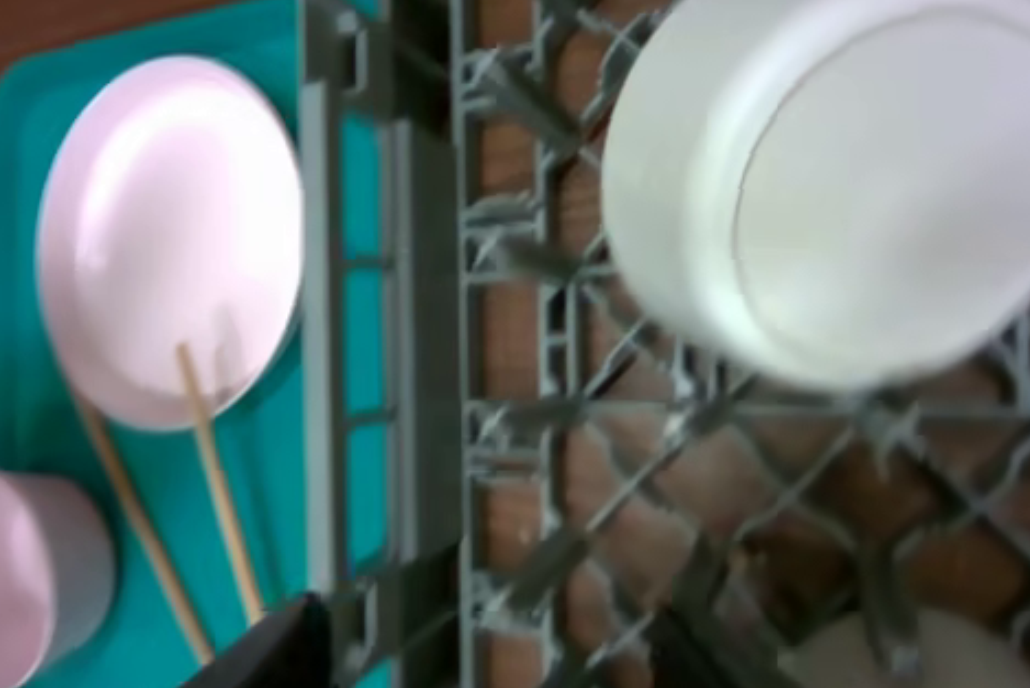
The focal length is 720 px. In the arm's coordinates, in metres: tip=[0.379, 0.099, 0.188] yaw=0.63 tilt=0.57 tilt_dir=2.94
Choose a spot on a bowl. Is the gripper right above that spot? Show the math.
Bowl: at (848, 165)
Going straight down, the gripper lands at: (687, 456)
Error right in the image ≈ 0.046 m
Error up in the image ≈ 0.078 m
Image right, in the arm's axes = (cos(yaw), sin(yaw)) = (cos(0.63), sin(0.63)) = (0.808, 0.589)
Image up, in the arm's axes = (-sin(yaw), cos(yaw)) = (-0.589, 0.808)
Move = error right × image right + error up × image up = 0.046 × (0.808, 0.589) + 0.078 × (-0.589, 0.808) = (-0.009, 0.090) m
New position = tip + move = (0.379, 0.099) + (-0.009, 0.090) = (0.370, 0.189) m
Length of the move = √((-0.009)² + 0.090²) = 0.090 m
Lined up (within 0.02 m)? 0.090 ≥ 0.02, so no
